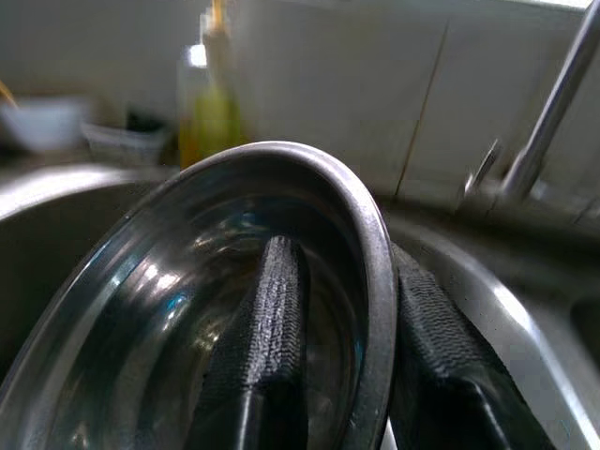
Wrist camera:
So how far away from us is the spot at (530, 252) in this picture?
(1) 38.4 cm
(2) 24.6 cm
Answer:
(1) 38.4 cm
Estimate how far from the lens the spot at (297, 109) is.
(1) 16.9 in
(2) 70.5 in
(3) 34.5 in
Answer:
(1) 16.9 in
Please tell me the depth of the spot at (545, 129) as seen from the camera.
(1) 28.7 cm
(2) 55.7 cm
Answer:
(1) 28.7 cm
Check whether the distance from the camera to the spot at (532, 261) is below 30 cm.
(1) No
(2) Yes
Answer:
(1) No
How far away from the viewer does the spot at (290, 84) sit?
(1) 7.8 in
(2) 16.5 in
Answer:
(2) 16.5 in
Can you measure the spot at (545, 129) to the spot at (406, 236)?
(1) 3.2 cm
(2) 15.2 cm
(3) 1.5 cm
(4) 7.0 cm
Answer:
(2) 15.2 cm
